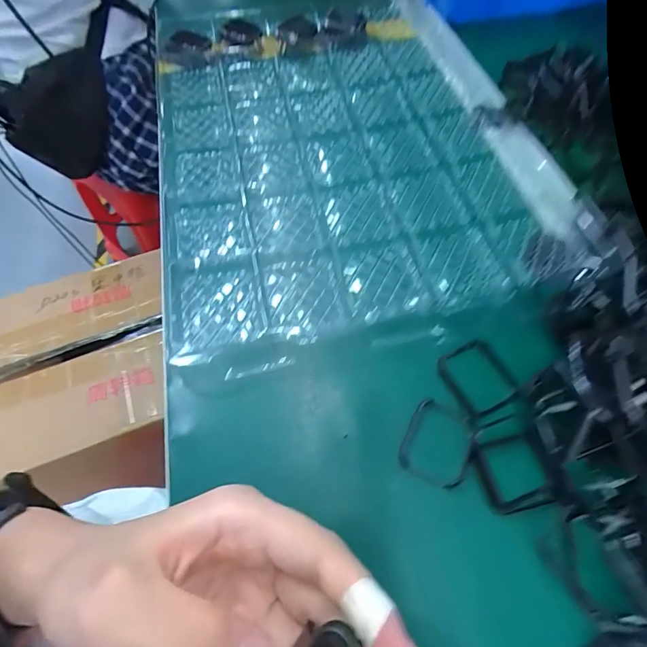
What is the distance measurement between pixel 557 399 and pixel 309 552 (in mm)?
162

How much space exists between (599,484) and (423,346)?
0.116 metres

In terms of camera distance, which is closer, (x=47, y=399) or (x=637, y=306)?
(x=637, y=306)

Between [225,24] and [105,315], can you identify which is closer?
[225,24]

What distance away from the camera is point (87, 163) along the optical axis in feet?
2.374

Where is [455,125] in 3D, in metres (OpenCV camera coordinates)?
(0.122, -0.184, 0.363)

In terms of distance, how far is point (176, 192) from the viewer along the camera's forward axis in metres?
0.316

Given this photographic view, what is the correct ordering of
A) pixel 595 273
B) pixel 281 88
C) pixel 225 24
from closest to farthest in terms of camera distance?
1. pixel 595 273
2. pixel 281 88
3. pixel 225 24

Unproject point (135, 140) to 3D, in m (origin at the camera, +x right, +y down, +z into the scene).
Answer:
(-0.331, -0.323, 0.687)

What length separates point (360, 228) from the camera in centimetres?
30.8

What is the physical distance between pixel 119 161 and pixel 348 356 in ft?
2.221

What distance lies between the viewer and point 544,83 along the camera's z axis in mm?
361

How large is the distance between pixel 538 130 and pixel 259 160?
0.256 meters

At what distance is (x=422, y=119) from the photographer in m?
0.367

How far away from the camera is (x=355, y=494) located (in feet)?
0.727

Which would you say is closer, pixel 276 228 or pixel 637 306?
pixel 637 306

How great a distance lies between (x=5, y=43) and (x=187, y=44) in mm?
417

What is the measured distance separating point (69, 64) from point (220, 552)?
0.776m

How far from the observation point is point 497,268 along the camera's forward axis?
0.282 m

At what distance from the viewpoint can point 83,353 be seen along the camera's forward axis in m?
0.620

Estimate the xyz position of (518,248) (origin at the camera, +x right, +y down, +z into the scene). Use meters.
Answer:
(0.146, -0.056, 0.291)

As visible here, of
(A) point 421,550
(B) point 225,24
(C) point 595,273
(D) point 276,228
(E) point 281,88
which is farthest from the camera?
(B) point 225,24

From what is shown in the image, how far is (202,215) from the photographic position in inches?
12.35
